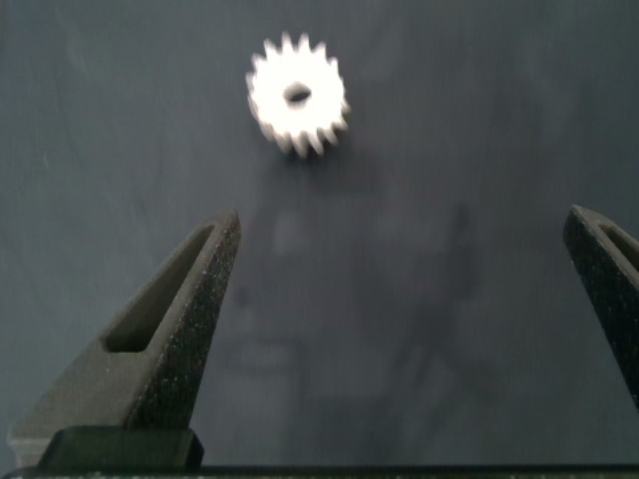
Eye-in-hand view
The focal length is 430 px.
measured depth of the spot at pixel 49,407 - 3 in
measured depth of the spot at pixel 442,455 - 10 in
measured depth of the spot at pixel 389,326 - 10 in
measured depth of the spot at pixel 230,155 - 9 in
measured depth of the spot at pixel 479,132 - 9 in
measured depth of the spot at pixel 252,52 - 9 in
